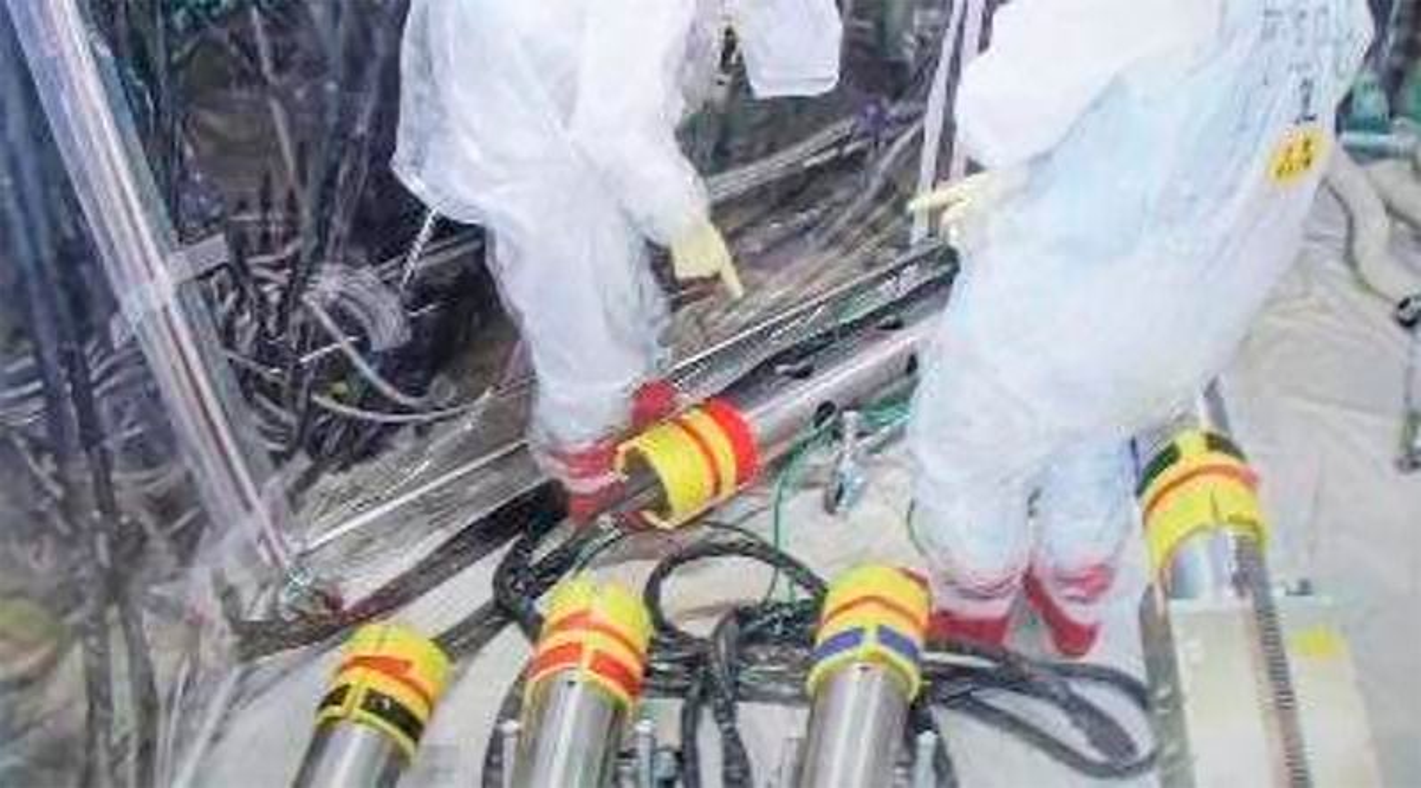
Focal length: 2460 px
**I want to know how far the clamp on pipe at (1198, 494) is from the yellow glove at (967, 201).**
71.0cm

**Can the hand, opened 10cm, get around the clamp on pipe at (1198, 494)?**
no

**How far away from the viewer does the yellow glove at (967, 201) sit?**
439.6cm

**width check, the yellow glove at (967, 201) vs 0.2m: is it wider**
no

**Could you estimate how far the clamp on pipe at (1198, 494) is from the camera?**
404.0cm

